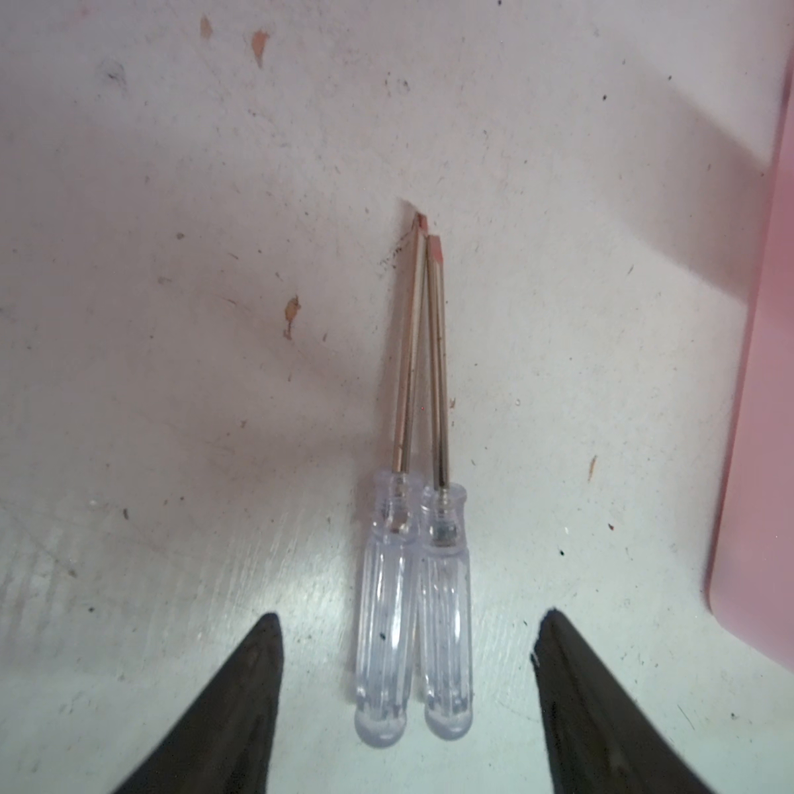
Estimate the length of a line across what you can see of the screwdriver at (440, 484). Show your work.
Real size: about 14.4 cm
Edges: (436, 236), (446, 738)
Size in pixels = sqrt((446 - 436)^2 + (738 - 236)^2) = 502 px
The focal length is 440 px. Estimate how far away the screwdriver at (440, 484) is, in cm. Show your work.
Depth = focal length * real size / size in pixels = 440 * 14.4 / 502 = 12.6 cm
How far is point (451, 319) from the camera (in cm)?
14.2
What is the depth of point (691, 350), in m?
0.186
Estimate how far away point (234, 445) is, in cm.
11.9
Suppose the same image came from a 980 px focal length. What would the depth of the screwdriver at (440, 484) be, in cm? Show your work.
Depth = focal length * real size / size in pixels = 980 * 14.4 / 502 = 28.1 cm
